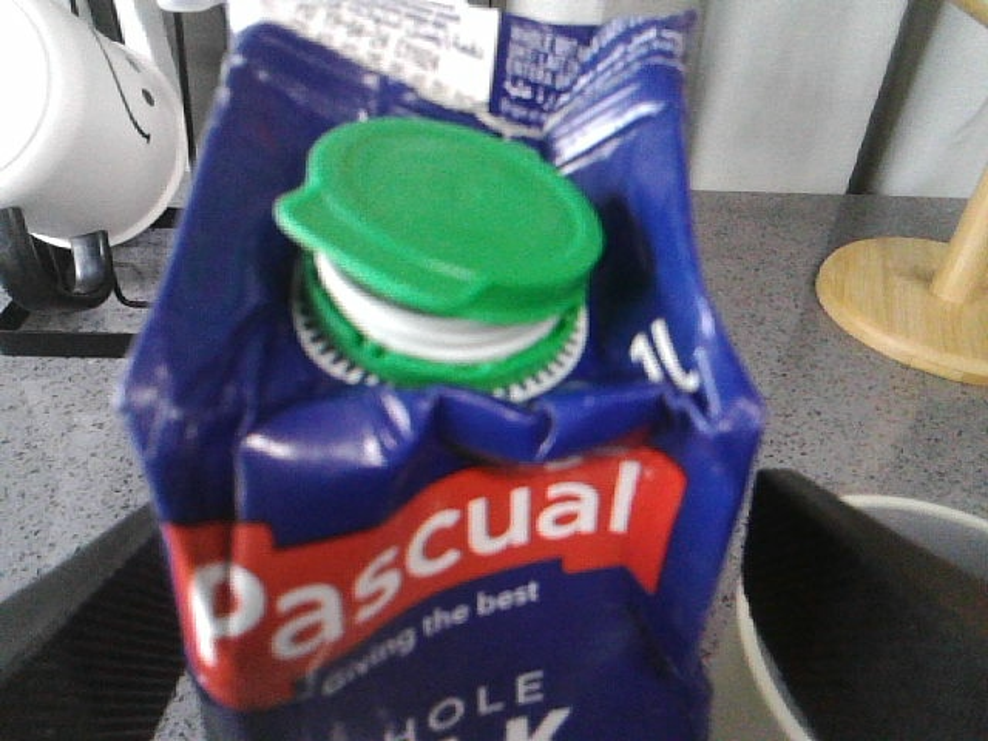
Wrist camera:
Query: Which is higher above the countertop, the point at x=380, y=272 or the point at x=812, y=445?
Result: the point at x=380, y=272
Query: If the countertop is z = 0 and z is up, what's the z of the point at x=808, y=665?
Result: 5.7 in
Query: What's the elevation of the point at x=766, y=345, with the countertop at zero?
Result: 0.0 in
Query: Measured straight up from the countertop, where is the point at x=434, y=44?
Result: 7.8 in
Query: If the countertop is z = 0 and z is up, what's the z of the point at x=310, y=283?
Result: 7.3 in
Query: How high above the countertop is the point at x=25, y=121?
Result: 5.1 in
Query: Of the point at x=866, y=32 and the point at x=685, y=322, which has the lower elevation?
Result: the point at x=866, y=32
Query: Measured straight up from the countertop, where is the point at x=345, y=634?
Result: 6.3 in
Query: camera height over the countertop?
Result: 8.9 in
